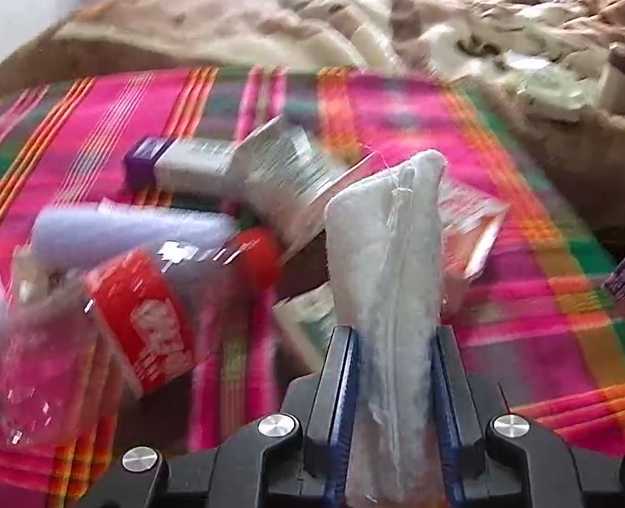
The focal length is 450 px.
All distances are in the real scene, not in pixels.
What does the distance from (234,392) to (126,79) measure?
0.39 m

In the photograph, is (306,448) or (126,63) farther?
(126,63)

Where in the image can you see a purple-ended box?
[181,159]

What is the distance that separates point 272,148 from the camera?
0.24 meters

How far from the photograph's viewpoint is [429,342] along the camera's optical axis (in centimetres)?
10.8

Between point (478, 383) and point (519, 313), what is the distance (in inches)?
6.57

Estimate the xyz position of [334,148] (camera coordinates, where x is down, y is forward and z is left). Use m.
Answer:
(-0.083, 0.354, -0.017)

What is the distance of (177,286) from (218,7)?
0.83 meters

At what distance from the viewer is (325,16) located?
78.7cm

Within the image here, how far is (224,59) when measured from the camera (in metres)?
0.62

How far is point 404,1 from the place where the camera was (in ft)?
2.78

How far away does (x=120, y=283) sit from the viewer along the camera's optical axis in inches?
6.77

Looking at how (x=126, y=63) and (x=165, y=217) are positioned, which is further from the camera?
(x=126, y=63)

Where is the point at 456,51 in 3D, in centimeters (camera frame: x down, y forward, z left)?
(-36.3, 72.2, -24.7)

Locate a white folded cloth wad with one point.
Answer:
[391, 266]

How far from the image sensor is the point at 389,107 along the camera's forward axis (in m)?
0.41

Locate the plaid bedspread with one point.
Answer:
[34, 501]

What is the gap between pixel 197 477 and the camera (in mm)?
75

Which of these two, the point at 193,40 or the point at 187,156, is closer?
the point at 187,156

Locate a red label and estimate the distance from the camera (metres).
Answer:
[145, 325], 0.170 metres

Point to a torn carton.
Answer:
[292, 170]

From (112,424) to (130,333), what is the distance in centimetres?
5.6
